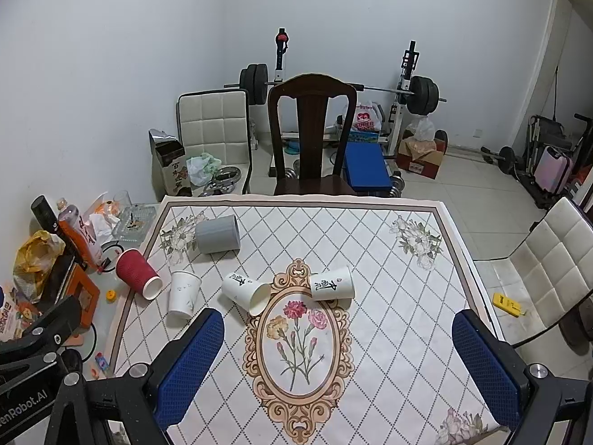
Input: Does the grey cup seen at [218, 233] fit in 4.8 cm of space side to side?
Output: no
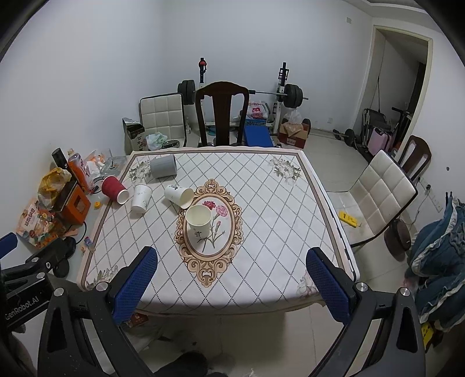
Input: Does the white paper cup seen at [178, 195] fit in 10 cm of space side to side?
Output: yes
